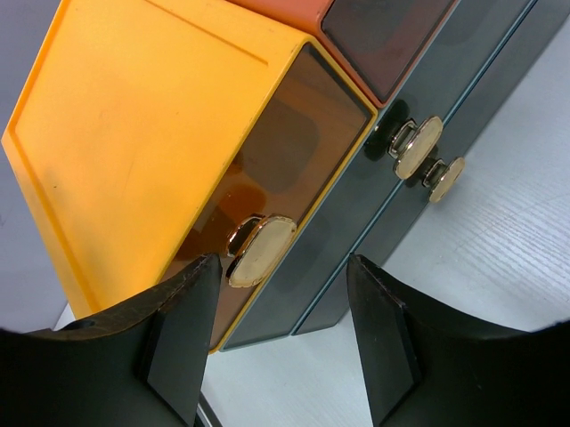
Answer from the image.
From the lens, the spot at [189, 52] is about 16 centimeters away.
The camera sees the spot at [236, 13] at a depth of 14 centimeters.
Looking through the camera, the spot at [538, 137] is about 27 centimeters away.
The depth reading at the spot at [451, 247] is 29 centimeters.
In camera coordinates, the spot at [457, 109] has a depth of 23 centimeters.
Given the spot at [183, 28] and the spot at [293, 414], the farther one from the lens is the spot at [293, 414].
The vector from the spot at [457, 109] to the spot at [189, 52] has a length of 18 centimeters.
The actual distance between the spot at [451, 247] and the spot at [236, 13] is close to 25 centimeters.
